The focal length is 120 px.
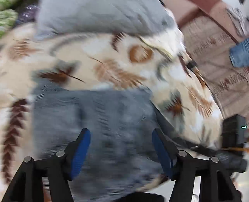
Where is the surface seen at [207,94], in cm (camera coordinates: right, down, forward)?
(38.6, -3.2, 45.4)

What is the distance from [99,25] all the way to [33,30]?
301mm

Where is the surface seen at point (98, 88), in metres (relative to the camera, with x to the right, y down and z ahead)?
(-0.066, -0.031, 0.294)

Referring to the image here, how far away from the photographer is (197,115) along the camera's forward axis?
14.61 inches

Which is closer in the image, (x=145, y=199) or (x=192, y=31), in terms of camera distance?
(x=145, y=199)

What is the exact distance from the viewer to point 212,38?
19.22 inches

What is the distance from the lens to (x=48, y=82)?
0.693 ft

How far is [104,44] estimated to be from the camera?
411mm

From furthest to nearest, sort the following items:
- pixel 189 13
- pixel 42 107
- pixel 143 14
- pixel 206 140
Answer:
pixel 189 13
pixel 143 14
pixel 206 140
pixel 42 107

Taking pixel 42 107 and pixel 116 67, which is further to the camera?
pixel 116 67

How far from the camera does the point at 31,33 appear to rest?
31.7 cm

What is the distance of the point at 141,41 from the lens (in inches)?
20.30

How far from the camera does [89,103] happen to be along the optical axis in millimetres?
213

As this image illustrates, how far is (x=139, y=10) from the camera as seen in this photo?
0.402 metres

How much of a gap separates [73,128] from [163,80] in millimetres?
300

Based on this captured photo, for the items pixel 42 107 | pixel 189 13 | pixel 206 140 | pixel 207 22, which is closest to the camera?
pixel 42 107

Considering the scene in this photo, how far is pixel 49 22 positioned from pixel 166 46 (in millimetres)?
506

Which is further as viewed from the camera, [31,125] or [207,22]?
[207,22]

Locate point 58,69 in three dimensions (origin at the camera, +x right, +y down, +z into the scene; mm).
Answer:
(-185, -89, 289)

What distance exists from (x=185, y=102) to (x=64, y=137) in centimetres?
38.0

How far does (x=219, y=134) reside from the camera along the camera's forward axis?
36.7 centimetres

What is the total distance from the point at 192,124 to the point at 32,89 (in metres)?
0.482

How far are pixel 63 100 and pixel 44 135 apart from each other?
0.072 m
